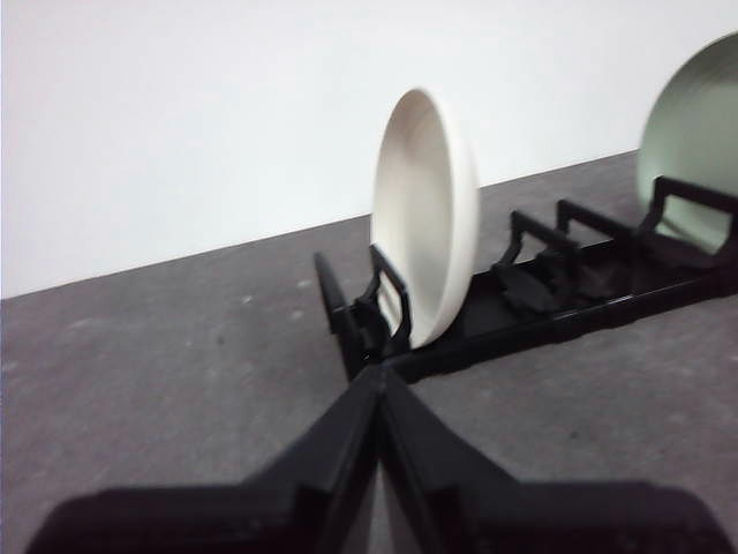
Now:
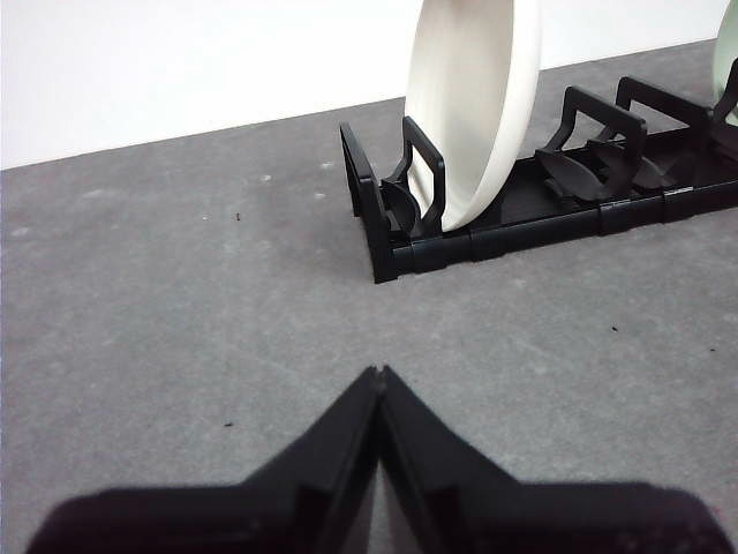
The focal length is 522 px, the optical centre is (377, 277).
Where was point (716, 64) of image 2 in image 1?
[641, 175]
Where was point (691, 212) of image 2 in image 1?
[635, 317]
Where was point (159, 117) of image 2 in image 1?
[144, 244]
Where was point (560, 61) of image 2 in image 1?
[510, 176]
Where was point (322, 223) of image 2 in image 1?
[301, 342]
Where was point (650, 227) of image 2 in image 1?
[600, 333]
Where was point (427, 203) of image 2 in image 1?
[397, 322]
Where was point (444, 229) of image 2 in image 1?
[414, 346]
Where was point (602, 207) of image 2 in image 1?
[553, 317]
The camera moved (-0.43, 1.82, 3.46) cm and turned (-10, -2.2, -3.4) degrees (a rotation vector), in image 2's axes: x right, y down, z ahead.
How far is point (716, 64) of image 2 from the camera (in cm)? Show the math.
Match in image 1: (641, 175)
Lens distortion: small
Corrected for the turn = (641, 175) rotated by (10, 2.2, 3.4) degrees = (689, 91)
Shift in x = 689 − 716 = -27 px
Pixels from centre = 689 − 377 = 312 px
Depth = (focal length × move right − pixels from centre × move ahead) ÷ shift = (522 × (-0.43) − 312 × 3.46) ÷ (-27) = (-224.46 − 1079.52) ÷ (-27) = -1303.98 ÷ (-27) = 48.3 cm
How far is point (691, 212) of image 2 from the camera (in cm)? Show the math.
Match in image 1: (635, 317)
Lens distortion: small
Corrected for the turn = (635, 317) rotated by (10, 2.2, 3.4) degrees = (660, 242)
Shift in x = 660 − 691 = -31 px
Pixels from centre = 660 − 377 = 283 px
Depth = (focal length × move right − pixels from centre × move ahead) ÷ shift = (522 × (-0.43) − 283 × 3.46) ÷ (-31) = (-224.46 − 979.18) ÷ (-31) = -1203.64 ÷ (-31) = 38.8 cm
